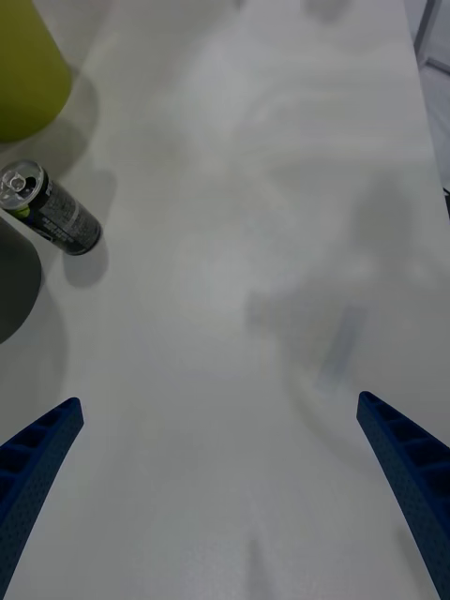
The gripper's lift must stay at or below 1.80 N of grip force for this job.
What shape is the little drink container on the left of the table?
It is a slim cylinder.
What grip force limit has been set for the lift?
The grip force limit is 1.80 N.
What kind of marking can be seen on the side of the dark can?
Small, pale printed text
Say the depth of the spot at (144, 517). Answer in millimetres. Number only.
319
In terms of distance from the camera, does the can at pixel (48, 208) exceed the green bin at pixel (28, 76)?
no
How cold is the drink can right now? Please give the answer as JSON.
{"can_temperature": null, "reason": "A photo can't show how cold the can is."}
